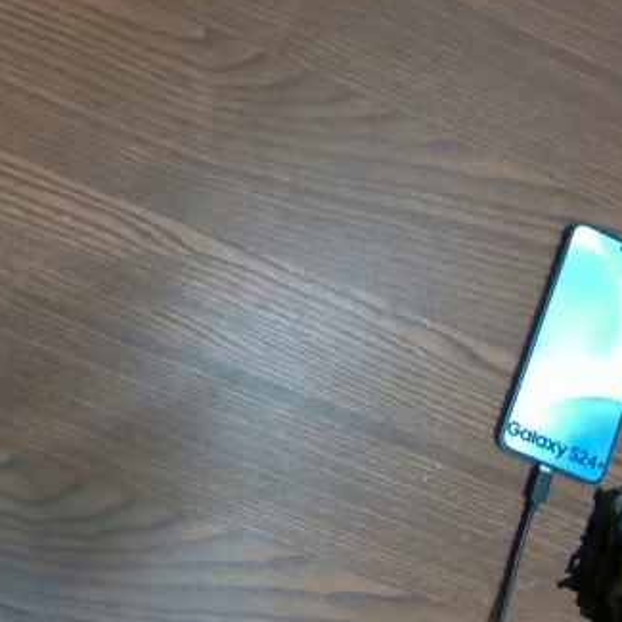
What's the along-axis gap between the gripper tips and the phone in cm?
27.1
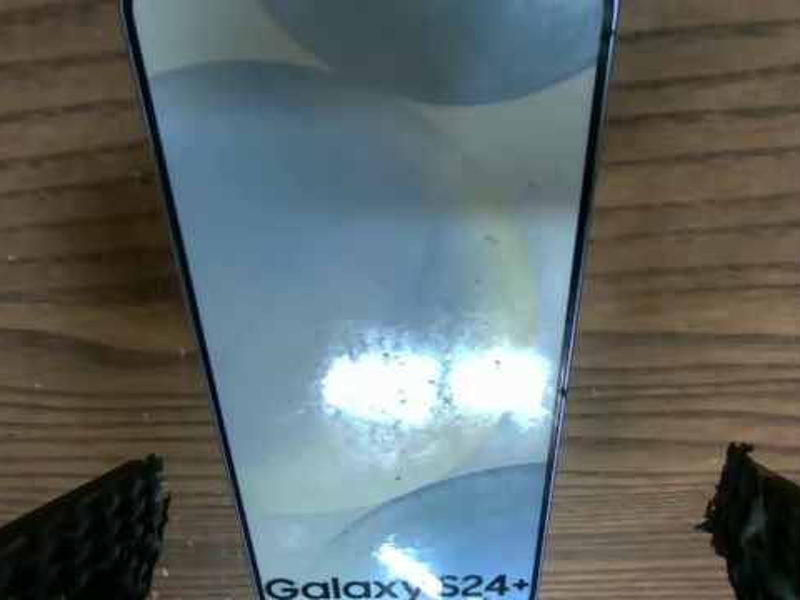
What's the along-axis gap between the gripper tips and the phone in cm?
2.1
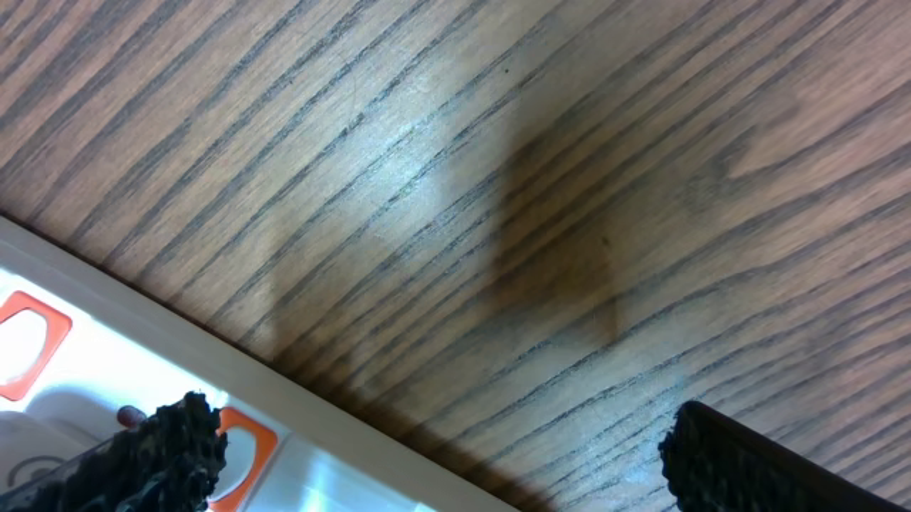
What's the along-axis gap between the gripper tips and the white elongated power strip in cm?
0.5
